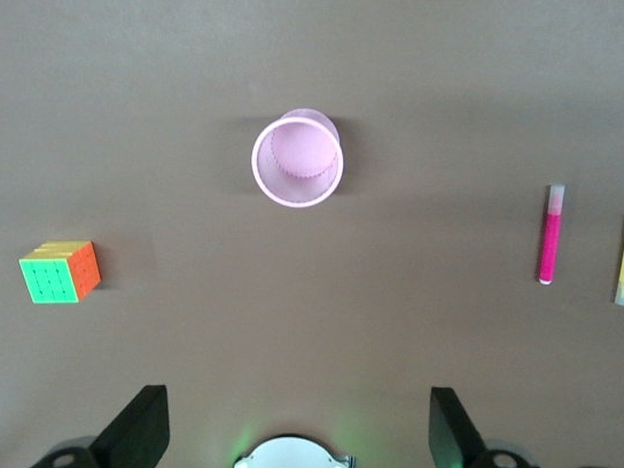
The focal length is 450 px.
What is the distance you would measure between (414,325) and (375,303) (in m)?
0.065

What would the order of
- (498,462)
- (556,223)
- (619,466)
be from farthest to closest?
(619,466) > (556,223) > (498,462)

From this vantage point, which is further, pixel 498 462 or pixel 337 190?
pixel 337 190

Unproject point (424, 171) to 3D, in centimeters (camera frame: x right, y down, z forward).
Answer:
(13.6, -7.5, 53.1)

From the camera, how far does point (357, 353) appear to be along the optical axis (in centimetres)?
63.2

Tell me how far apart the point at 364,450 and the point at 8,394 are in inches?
22.14

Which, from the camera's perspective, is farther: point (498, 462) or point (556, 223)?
point (556, 223)

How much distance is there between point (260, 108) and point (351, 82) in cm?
10.7

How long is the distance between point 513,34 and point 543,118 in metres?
0.100

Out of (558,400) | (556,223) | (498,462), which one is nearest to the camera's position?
(498,462)

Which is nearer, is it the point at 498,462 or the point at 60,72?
the point at 498,462

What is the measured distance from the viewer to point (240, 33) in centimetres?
48.7

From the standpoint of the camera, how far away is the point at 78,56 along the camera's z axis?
505 mm

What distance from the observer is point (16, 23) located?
49.6 cm

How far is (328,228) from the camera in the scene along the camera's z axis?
0.564 metres

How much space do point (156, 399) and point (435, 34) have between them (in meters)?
0.465

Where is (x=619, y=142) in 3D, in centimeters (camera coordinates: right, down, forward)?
(36.0, -10.7, 50.7)

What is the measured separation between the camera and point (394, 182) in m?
0.538

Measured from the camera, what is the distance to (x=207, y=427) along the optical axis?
69.9cm

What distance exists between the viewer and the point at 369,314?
0.607 m

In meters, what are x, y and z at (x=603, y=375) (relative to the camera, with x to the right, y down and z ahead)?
(0.427, 0.207, 0.626)

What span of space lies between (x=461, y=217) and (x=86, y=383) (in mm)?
599

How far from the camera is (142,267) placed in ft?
1.963
